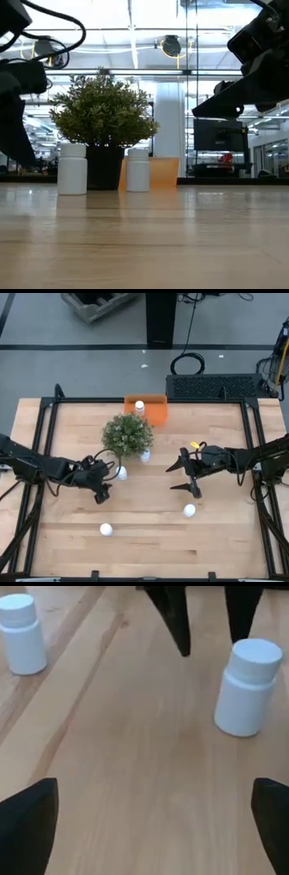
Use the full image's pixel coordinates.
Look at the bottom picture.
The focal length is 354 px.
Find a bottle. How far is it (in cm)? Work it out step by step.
Position in the image: (246, 687)
Opposite edges: (232, 736), (260, 638)
Span in pixels = √((260 − 232)² + (736 − 638)²) = 102 px
Actual span ≈ 7.8 cm
Depth = focal length × actual span ÷ span in pixels = 354 × 7.8 ÷ 102 = 27.1 cm
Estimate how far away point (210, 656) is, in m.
0.382
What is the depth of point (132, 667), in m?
0.370
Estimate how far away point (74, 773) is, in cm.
26.5
